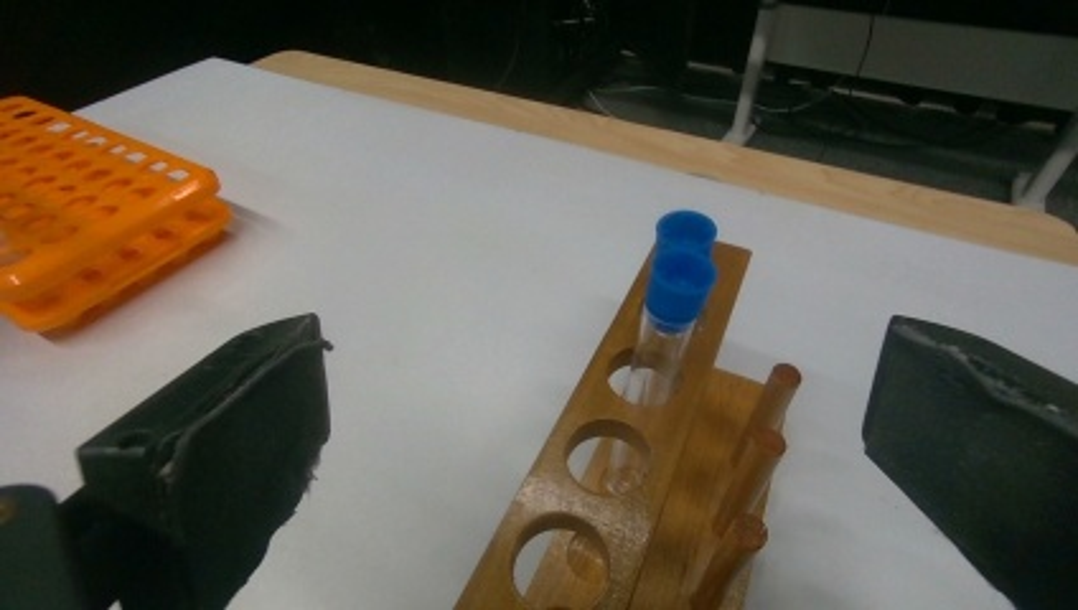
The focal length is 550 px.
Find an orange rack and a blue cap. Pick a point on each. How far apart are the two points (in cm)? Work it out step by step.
Orange rack: pixel (113, 209), depth ≈ 31.1 cm
Blue cap: pixel (682, 270), depth ≈ 14.2 cm
Gap in the image plane ≈ 28.2 cm
Depth gap = 31.1 − 14.2 = 16.9 cm
Straight-line distance = √(gap in the image plane² + depth gap²) = √(28.2² + 16.9²) = 32.9 cm
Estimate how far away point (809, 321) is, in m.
0.295
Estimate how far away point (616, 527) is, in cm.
13.1
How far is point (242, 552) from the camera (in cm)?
6.5
